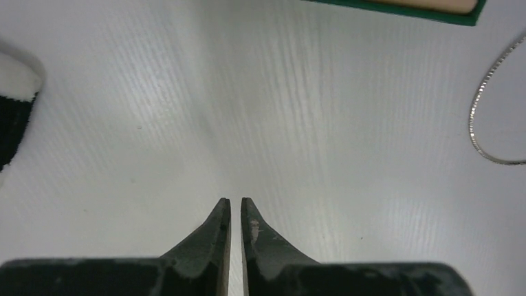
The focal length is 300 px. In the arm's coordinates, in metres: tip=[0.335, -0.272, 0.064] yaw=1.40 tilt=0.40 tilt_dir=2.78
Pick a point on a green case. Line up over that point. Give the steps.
Green case: pixel (454, 18)
Going straight down, the gripper lands at: (229, 156)
Error right in the image ≈ 0.110 m
Error up in the image ≈ 0.081 m
Image right, in the arm's axes = (cos(yaw), sin(yaw)) = (cos(1.40), sin(1.40)) = (0.170, 0.985)
Image up, in the arm's axes = (-sin(yaw), cos(yaw)) = (-0.985, 0.170)
Move = error right × image right + error up × image up = 0.110 × (0.170, 0.985) + 0.081 × (-0.985, 0.170) = (-0.061, 0.122) m
Goal = tip + move = (0.335, -0.272) + (-0.061, 0.122) = (0.274, -0.150) m
Length of the move = √((-0.061)² + 0.122²) = 0.136 m
Lined up already (within 0.02 m)? 0.136 ≥ 0.02, so no
